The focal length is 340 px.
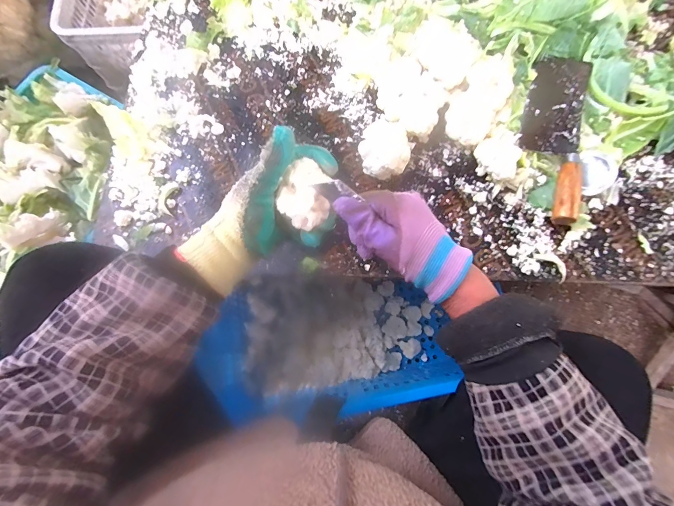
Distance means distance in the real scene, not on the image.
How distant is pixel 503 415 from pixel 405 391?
272 millimetres

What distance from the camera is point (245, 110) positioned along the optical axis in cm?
56.5

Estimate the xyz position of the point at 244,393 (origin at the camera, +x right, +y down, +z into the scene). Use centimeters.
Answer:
(-19.5, 29.5, 71.1)

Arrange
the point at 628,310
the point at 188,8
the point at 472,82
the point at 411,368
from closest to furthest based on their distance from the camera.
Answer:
the point at 472,82 < the point at 188,8 < the point at 411,368 < the point at 628,310

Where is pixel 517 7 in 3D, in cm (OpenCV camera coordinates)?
(29.2, -39.6, 54.5)

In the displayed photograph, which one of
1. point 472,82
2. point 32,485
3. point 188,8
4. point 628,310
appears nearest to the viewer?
point 32,485

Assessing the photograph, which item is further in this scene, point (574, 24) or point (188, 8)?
point (188, 8)

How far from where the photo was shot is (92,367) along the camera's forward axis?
0.885 ft

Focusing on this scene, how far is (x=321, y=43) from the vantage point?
59.3 cm

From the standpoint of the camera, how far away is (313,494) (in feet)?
0.74

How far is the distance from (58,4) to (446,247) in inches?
40.46

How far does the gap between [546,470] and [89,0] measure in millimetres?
1264

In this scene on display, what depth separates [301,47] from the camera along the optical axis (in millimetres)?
592

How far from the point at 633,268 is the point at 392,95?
437 mm

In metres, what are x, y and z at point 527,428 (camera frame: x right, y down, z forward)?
(0.151, 0.139, 0.268)

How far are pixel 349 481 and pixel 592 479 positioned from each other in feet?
0.60

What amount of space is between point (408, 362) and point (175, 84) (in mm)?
735

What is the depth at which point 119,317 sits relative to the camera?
291 millimetres

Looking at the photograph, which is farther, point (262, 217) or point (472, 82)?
point (472, 82)

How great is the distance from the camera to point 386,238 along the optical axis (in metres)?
0.30

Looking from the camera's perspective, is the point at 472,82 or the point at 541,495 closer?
the point at 541,495

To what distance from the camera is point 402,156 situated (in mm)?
474

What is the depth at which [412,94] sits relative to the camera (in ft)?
1.71
